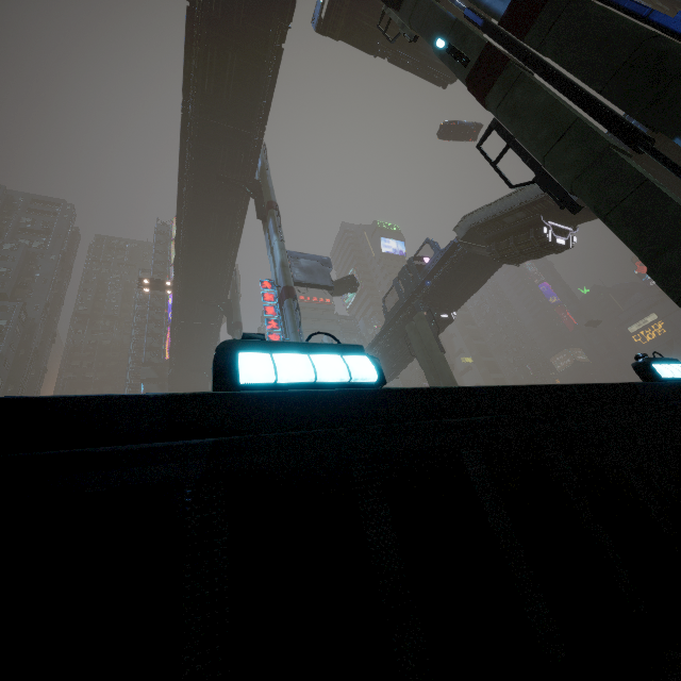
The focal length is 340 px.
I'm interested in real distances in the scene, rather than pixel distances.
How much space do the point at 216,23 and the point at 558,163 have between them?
2413 centimetres

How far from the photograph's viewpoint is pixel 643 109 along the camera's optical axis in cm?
525

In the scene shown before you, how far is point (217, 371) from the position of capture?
225cm

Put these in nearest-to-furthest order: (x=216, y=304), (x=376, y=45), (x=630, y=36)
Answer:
1. (x=630, y=36)
2. (x=376, y=45)
3. (x=216, y=304)

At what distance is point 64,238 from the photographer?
66.8 m

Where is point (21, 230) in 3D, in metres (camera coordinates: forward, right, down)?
(64.56, -60.43, -20.88)

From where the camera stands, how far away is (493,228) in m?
22.6

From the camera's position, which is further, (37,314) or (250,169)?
(37,314)

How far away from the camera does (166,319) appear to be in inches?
2313

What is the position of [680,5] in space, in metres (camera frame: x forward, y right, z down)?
(25.19, 25.15, -24.75)

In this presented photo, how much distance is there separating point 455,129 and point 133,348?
6220 centimetres

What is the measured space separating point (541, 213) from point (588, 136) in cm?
1681

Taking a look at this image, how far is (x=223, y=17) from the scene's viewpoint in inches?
802

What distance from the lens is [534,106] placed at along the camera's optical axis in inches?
270

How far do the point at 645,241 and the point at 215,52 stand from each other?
26638 mm

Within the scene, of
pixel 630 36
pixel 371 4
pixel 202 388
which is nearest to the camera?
pixel 630 36

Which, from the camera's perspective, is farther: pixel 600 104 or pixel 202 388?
pixel 202 388

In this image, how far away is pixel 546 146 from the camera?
6602 mm

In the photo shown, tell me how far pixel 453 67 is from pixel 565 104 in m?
3.89

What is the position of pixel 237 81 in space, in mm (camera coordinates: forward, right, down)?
(23109, -6969, -17585)

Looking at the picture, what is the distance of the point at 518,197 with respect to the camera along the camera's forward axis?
68.0 ft

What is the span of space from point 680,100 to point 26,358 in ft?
233
